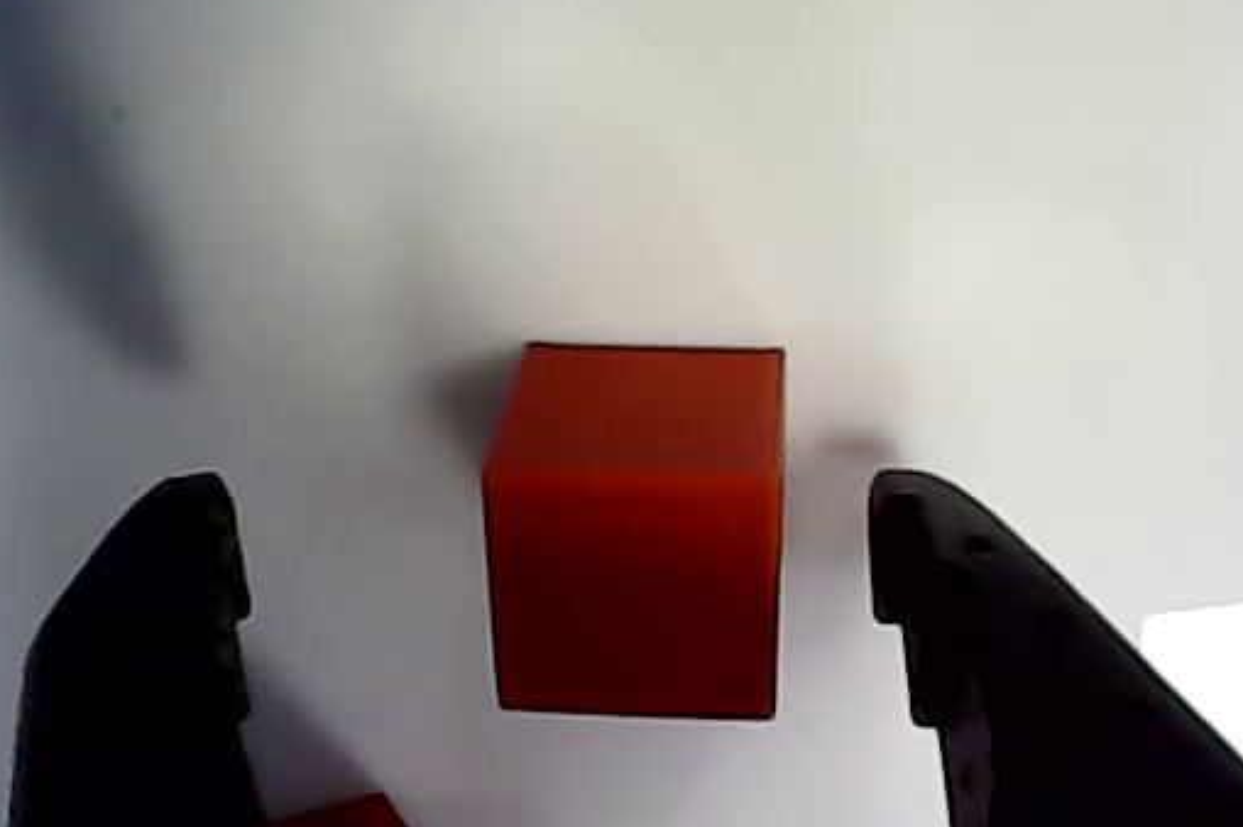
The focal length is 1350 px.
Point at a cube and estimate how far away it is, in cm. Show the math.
Location: (634, 463)
Endpoints: (486, 527), (780, 535)
Size in pixels = √((780 - 486)² + (535 - 527)²) = 294 px
Physical size ≈ 1.9 cm
Distance from the camera = focal length × physical size / size in pixels = 1350 × 1.9 / 294 = 8.7 cm
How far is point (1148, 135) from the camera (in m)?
0.09
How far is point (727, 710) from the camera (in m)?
0.09
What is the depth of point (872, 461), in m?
0.10
